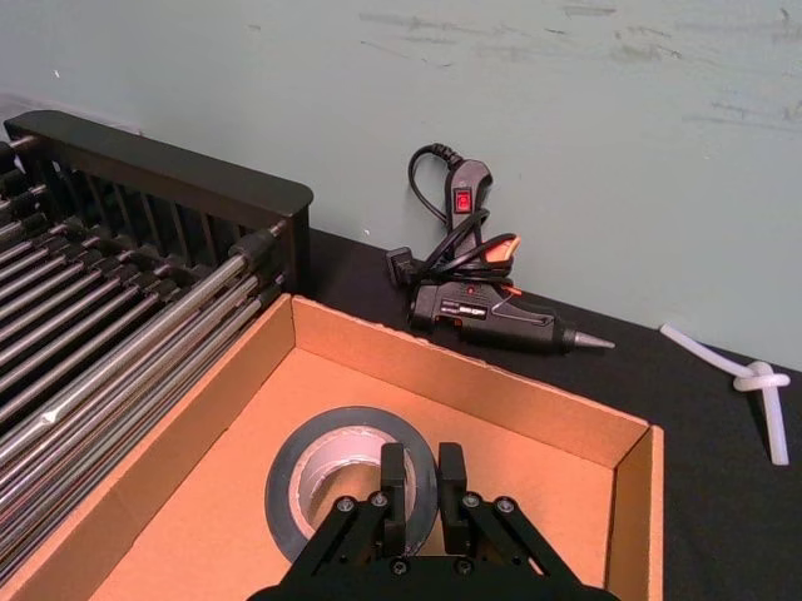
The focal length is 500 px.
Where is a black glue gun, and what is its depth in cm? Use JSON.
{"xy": [483, 319], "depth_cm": 29.8}
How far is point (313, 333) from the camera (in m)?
0.281
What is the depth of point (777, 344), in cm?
30.5
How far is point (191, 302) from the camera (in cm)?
20.9
